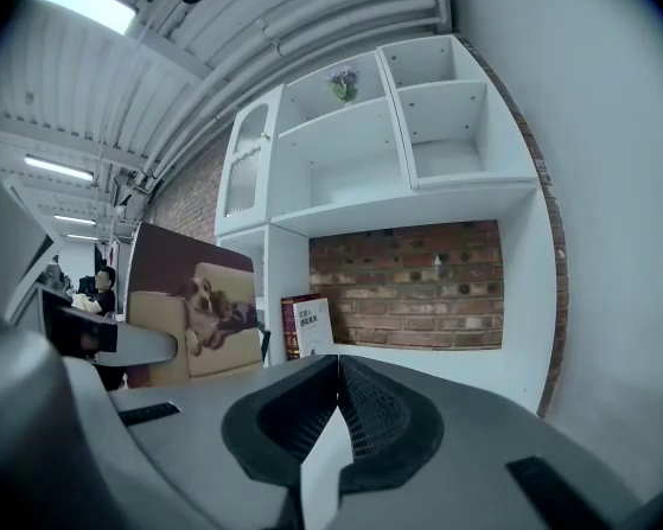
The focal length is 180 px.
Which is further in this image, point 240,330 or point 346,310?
point 346,310

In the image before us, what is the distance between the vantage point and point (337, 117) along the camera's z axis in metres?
0.47

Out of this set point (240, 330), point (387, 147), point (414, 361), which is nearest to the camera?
point (240, 330)

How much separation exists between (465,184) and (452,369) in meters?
0.54

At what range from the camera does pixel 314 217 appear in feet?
1.63

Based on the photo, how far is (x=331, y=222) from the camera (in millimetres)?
545

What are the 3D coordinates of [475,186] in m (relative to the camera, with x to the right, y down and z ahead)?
(0.295, -0.165, 0.293)

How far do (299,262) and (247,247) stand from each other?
0.27 m

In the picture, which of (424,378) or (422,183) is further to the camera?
(422,183)

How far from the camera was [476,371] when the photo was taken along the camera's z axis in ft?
1.33

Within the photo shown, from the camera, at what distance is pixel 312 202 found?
2.446ft

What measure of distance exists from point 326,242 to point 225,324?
2.029ft

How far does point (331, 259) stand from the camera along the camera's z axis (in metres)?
0.77

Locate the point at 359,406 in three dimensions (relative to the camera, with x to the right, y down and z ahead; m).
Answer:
(0.014, 0.074, 0.078)

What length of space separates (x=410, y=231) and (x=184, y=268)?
0.67m

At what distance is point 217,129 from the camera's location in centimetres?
140.9

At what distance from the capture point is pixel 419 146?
557 mm

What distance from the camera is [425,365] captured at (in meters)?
0.50

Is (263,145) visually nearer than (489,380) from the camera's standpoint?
No

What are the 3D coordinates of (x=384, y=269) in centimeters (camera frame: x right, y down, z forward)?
(20.4, 1.8, 66.8)

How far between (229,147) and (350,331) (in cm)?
96.7

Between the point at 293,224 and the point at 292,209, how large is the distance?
10.4cm

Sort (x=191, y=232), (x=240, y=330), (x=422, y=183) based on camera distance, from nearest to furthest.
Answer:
1. (x=240, y=330)
2. (x=422, y=183)
3. (x=191, y=232)
